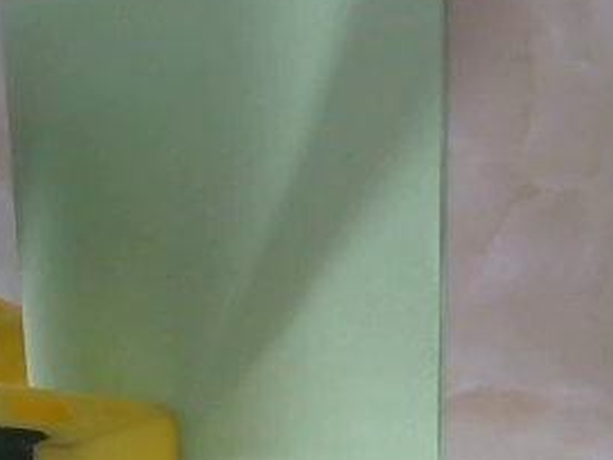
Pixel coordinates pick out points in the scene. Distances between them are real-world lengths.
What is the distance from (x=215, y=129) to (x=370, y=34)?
0.132 feet

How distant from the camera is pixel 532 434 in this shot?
0.124m

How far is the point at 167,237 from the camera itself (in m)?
0.181

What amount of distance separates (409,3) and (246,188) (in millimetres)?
47

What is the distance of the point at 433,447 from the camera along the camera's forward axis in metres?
0.137

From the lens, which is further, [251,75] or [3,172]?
[3,172]

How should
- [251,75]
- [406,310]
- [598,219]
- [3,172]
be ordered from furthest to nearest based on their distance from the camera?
[3,172]
[251,75]
[406,310]
[598,219]

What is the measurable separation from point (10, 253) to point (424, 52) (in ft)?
0.430

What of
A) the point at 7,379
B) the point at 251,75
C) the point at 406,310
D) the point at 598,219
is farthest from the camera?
the point at 7,379

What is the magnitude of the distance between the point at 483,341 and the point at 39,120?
123 mm

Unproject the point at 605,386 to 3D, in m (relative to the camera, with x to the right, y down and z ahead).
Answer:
(0.040, 0.021, 0.115)

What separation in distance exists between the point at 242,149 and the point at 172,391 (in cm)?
5.3

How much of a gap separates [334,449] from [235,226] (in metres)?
0.044

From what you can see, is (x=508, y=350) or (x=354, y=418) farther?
(x=354, y=418)

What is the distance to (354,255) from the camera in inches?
5.75

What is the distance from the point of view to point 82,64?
0.644 ft

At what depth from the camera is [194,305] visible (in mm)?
177

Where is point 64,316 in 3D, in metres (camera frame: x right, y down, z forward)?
(-0.052, 0.019, 0.202)

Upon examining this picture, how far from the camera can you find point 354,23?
0.142 m

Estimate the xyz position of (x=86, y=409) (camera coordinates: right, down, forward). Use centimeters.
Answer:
(-3.6, 3.0, 15.2)

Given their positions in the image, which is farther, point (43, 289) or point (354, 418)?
point (43, 289)

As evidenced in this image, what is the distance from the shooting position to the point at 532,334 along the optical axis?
0.403 feet

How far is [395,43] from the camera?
137mm
